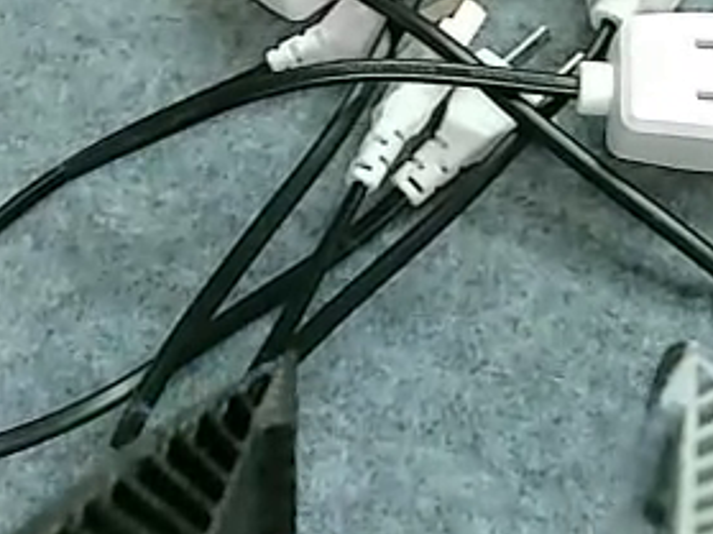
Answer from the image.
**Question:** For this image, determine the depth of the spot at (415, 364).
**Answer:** The spot at (415, 364) sits about 10.2 in away.

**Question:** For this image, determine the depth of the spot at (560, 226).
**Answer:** The spot at (560, 226) sits about 10.6 in away.

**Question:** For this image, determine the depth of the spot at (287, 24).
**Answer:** The spot at (287, 24) sits about 12.5 in away.

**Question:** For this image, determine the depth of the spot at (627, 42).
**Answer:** The spot at (627, 42) sits about 10.2 in away.

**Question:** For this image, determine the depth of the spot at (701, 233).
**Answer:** The spot at (701, 233) sits about 10.2 in away.

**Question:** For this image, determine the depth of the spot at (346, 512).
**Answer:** The spot at (346, 512) sits about 9.7 in away.

